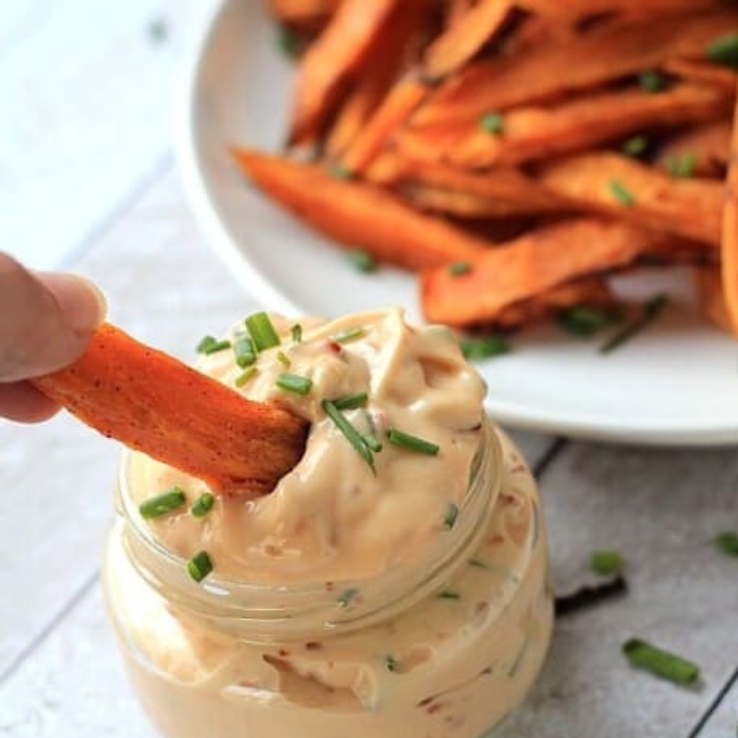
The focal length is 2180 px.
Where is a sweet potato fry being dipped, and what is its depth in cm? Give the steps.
Position in the image: (178, 415)
Edge pixels: (39, 377), (294, 464)
Span in the image = √((294 − 39)² + (464 − 377)²) = 269 px
Physical span ≈ 3.8 cm
Depth = focal length × physical span / span in the image = 2180 × 3.8 / 269 = 30.8 cm
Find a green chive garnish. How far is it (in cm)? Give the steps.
Position in the image: (659, 662)
Edge pixels: (622, 645), (696, 677)
Span in the image = √((696 − 622)² + (677 − 645)²) = 81 px
Physical span ≈ 1.4 cm
Depth = focal length × physical span / span in the image = 2180 × 1.4 / 81 = 37.7 cm
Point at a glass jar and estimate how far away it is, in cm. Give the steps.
Position in the image: (343, 648)
Edge pixels: (133, 683), (553, 609)
Span in the image = √((553 − 133)² + (683 − 609)²) = 426 px
Physical span ≈ 6.7 cm
Depth = focal length × physical span / span in the image = 2180 × 6.7 / 426 = 34.3 cm
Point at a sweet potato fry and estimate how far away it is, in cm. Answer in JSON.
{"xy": [570, 65], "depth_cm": 41.7}
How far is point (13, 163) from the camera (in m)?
0.50
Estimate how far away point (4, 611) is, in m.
0.40
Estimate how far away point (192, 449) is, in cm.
31.2
